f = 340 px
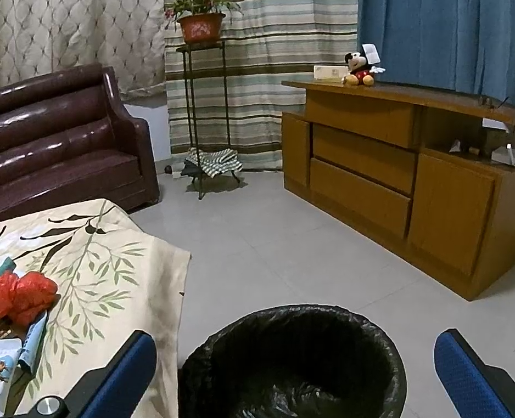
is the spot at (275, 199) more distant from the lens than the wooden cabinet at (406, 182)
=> Yes.
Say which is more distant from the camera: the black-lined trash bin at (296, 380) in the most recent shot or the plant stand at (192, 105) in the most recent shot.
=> The plant stand.
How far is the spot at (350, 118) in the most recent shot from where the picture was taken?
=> About 1.37 m.
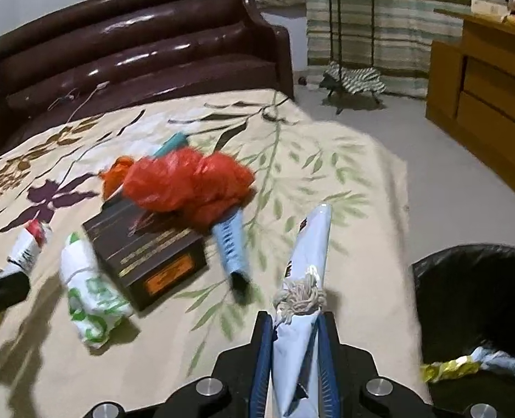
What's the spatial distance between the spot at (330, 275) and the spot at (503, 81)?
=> About 1.40 m.
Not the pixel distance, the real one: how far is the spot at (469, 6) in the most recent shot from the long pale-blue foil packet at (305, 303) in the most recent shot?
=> About 2.21 m.
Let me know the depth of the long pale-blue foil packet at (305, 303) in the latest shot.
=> About 0.11 m.
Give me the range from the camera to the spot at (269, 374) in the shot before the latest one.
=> About 0.43 m.
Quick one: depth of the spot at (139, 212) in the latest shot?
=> About 0.23 m.
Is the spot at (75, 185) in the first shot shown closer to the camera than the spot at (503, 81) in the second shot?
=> No.
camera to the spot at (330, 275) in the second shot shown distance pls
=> About 0.19 m.
